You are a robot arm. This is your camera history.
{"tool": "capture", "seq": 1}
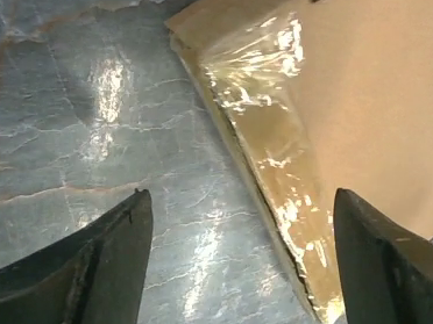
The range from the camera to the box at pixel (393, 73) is 17 centimetres.
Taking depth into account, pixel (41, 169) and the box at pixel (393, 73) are 14 centimetres apart.
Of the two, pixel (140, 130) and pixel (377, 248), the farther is pixel (140, 130).
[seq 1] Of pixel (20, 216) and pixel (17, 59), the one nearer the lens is pixel (17, 59).
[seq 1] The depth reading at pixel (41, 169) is 17 centimetres.
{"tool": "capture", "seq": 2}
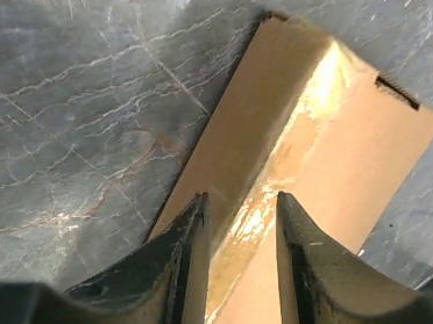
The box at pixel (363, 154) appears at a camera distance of 20 centimetres.
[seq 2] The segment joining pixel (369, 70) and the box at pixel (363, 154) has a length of 5 centimetres.
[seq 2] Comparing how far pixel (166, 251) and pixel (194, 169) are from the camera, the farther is pixel (194, 169).
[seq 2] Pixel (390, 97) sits 19 centimetres from the camera.
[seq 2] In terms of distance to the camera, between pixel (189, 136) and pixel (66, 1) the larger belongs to pixel (189, 136).
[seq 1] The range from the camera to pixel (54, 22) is 14 centimetres.
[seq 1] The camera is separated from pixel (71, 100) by 16 centimetres.
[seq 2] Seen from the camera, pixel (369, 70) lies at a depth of 16 centimetres.
